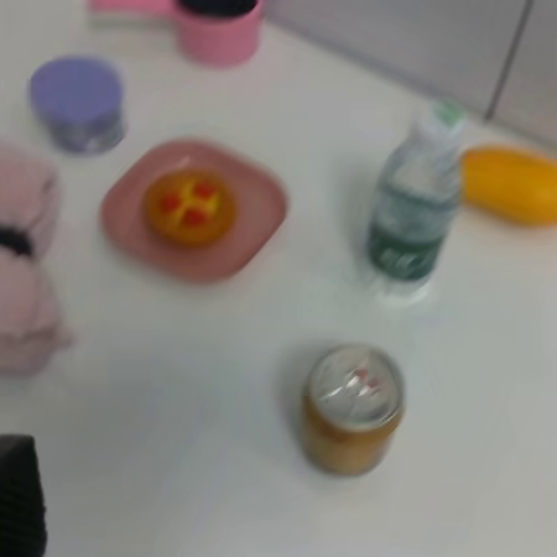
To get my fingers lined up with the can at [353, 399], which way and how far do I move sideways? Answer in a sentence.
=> To be in line with the can at [353, 399], the fingertips should slide 2.6 centimeters to the right.
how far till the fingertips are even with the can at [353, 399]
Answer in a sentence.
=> Along the tool axis, the can at [353, 399] sits beyond the tool tip by 29.5 centimeters.
